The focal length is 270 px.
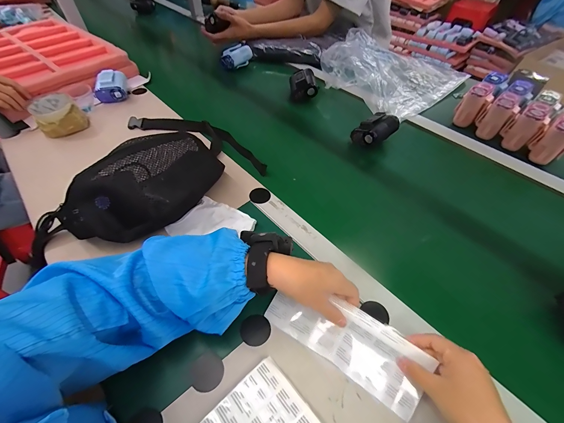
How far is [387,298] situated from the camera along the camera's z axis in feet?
1.212

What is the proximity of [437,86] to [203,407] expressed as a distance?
91.8 cm

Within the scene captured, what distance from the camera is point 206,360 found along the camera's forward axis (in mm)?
321

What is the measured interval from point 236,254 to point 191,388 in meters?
0.160

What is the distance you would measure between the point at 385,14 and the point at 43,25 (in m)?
1.221

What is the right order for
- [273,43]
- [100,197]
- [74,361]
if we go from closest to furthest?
[74,361]
[100,197]
[273,43]

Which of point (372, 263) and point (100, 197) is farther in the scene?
point (372, 263)

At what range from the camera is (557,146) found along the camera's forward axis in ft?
1.740

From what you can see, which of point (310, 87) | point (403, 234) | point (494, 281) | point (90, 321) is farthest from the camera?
point (310, 87)

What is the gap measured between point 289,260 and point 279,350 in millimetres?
115

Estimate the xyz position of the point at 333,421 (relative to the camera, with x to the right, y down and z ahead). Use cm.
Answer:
(5.5, 22.1, 28.4)

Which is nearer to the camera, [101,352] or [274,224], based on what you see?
[101,352]

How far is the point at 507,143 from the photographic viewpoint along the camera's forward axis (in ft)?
1.939

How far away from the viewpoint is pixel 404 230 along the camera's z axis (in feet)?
1.833

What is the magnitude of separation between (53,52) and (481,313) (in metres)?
1.251

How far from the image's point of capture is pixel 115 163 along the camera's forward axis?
401 millimetres

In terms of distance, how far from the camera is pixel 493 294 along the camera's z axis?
0.453 metres

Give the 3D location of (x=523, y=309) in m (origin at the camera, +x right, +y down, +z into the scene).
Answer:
(0.383, 0.156, 0.428)

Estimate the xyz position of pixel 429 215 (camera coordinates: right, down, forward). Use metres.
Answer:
(0.293, 0.007, 0.537)

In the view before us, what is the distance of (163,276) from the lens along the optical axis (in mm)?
299

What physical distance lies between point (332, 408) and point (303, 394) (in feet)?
0.110

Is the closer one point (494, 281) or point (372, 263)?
point (494, 281)

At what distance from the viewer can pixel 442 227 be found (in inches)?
20.54
